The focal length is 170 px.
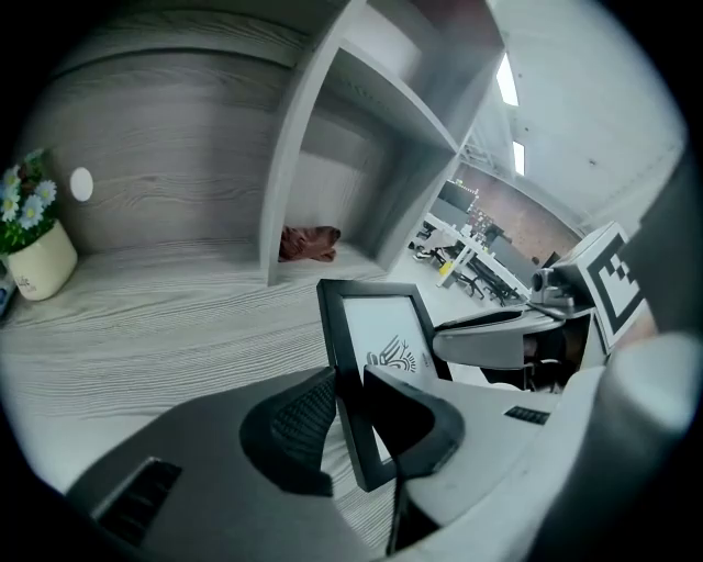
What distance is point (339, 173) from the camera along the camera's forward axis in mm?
285

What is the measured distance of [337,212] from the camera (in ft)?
1.133

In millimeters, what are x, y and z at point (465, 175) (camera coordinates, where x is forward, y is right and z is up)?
(4010, 3512, 3260)

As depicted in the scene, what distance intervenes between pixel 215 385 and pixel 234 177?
26.9cm

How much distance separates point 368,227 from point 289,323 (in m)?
0.308

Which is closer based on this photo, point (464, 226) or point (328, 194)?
point (328, 194)

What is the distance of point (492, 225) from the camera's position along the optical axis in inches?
72.58

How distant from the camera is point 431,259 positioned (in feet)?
10.102

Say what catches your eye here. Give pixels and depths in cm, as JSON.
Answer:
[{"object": "reddish-brown cloth", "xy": [310, 243], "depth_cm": 28.5}]

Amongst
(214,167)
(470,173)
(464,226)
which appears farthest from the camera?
(470,173)

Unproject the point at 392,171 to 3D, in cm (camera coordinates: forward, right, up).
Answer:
(32.5, 9.2, 24.2)

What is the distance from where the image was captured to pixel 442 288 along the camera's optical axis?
227.5cm

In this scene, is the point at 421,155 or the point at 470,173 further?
the point at 470,173

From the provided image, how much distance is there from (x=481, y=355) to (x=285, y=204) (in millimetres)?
218

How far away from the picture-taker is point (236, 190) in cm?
20.8

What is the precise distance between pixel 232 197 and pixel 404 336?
305 mm

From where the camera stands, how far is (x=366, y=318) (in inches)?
5.34

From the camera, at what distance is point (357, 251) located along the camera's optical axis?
0.391 metres
